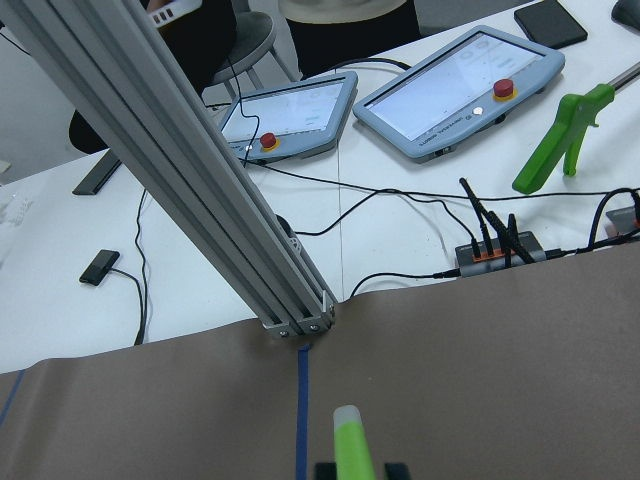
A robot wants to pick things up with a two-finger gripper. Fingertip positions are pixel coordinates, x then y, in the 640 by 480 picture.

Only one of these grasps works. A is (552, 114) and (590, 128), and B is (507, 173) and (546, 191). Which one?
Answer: A

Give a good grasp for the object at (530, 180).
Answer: [[546, 117], [588, 131]]

